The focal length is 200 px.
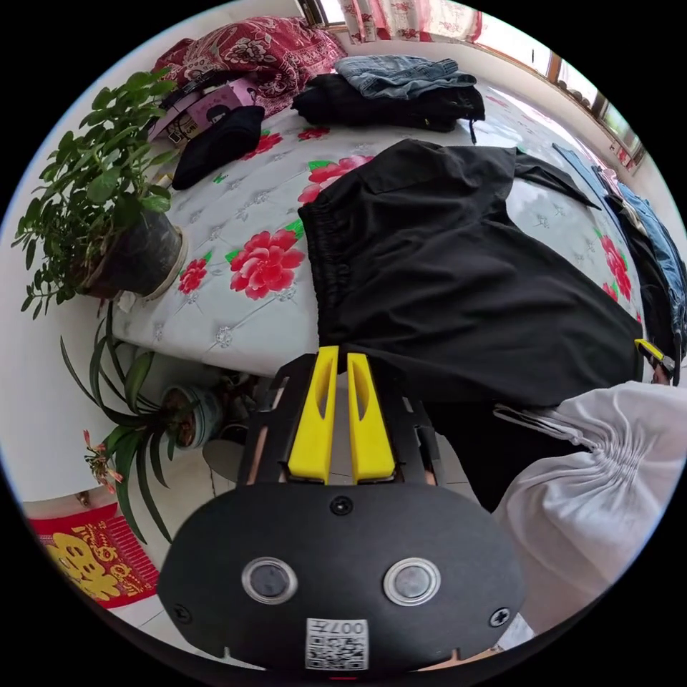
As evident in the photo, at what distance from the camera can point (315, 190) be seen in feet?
0.998

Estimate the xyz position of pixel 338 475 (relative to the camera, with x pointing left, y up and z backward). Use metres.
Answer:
(0.036, -0.755, -1.061)

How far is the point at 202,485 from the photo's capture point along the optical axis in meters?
1.036

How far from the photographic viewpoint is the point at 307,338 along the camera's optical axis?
0.272m

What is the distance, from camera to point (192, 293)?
0.311 meters

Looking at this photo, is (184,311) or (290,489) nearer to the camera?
(290,489)

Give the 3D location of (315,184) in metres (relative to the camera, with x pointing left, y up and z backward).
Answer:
(0.056, 0.311, -0.306)

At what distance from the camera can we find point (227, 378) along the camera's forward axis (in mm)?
973

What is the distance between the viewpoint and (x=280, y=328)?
0.279m

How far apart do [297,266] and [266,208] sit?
0.541 feet

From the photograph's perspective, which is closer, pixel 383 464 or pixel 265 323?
pixel 383 464

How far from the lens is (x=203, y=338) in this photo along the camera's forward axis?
0.978ft

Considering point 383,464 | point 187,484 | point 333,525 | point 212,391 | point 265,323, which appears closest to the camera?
point 333,525

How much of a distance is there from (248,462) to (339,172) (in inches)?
17.80

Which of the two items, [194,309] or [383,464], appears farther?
[194,309]

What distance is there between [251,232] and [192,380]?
0.821m

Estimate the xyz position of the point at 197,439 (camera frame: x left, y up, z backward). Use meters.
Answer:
(0.574, -0.350, -0.608)

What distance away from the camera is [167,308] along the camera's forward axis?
319 mm

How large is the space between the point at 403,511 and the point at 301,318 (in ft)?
0.850

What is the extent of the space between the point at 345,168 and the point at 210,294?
0.352m

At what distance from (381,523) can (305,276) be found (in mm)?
295

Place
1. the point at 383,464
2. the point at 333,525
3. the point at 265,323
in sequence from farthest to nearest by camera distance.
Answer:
the point at 265,323, the point at 383,464, the point at 333,525

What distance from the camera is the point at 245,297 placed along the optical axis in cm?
29.2
